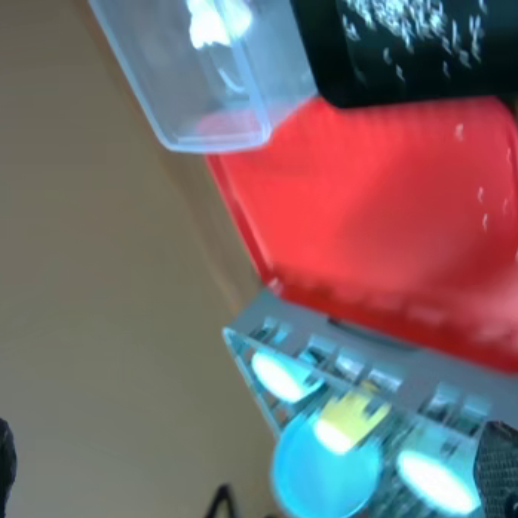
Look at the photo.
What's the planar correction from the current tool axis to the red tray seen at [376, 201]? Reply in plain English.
To center the red tray seen at [376, 201] on the tool axis, the gripper moves 5.1 inches to the right and 2.9 inches down.
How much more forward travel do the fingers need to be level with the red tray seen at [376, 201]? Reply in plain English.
Measured along the approach axis, the fingertips are short of the red tray by 15.8 inches.
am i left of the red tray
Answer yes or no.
Yes
